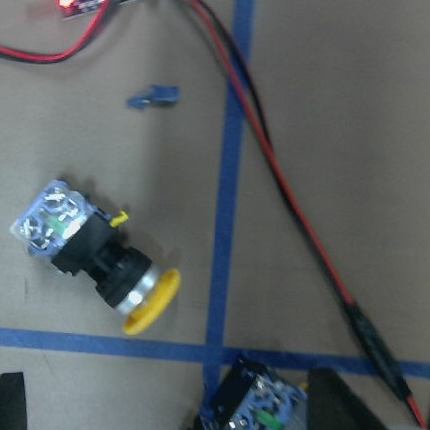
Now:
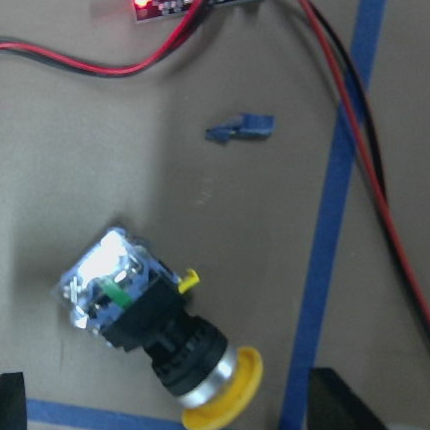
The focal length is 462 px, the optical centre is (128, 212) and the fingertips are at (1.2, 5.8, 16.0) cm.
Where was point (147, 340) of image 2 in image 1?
[87, 265]
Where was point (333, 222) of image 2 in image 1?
[233, 168]
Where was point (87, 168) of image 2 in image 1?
[34, 137]
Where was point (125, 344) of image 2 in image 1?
[70, 269]
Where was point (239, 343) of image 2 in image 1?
[167, 269]
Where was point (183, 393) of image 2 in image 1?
[117, 303]
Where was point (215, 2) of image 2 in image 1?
out of view
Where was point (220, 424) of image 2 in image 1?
[146, 322]
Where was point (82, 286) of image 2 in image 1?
[33, 226]
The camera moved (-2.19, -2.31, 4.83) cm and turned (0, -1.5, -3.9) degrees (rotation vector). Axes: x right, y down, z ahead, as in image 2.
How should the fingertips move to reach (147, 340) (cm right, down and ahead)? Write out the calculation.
Match in image 1: (87, 265)
Lens distortion: small
Corrected for the turn = (87, 265) rotated by (0, 1.5, 3.9) degrees = (96, 262)
Parallax in y = 262 - 340 = -78 px
Pixels from centre = 262 - 212 = 50 px
Depth = (focal length × move down - pixels from centre × move ahead) / parallax = (462 × (-2.31) - 50 × 4.83) / (-78) = (-1067.22 - 241.5) / (-78) = -1308.72 / (-78) = 16.8 cm
Right of the camera = (x - centre x) × depth / focal length = (147 - 128) × 16.8 / 462 = 0.7 cm
Down from the camera = (y - centre y) × depth / focal length = (340 - 212) × 16.8 / 462 = 4.7 cm
From the fingertips = (right, down, depth) - fingertips = (0.7, 4.7, 16.8) - (1.2, 5.8, 16.0) = (-0.5, -1.1, 0.8) cm
If I closed now, would that point be between the fingertips? maybe
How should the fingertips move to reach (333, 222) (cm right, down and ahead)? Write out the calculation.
Match in image 1: (233, 168)
Lens distortion: small
Corrected for the turn = (233, 168) rotated by (0, 1.5, 3.9) degrees = (249, 175)
Parallax in x = 249 - 333 = -84 px
Pixels from centre = 249 - 128 = 121 px
Depth = (focal length × move right - pixels from centre × move ahead) / parallax = (462 × (-2.19) - 121 × 4.83) / (-84) = (-1011.78 - 584.43) / (-84) = -1596.21 / (-84) = 19.0 cm
Right of the camera = (x - centre x) × depth / focal length = (333 - 128) × 19.0 / 462 = 8.4 cm
Down from the camera = (y - centre y) × depth / focal length = (222 - 212) × 19.0 / 462 = 0.4 cm
From the fingertips = (right, down, depth) - fingertips = (8.4, 0.4, 19.0) - (1.2, 5.8, 16.0) = (7.2, -5.4, 3.0) cm
If I closed now, would that point be between the fingertips? no
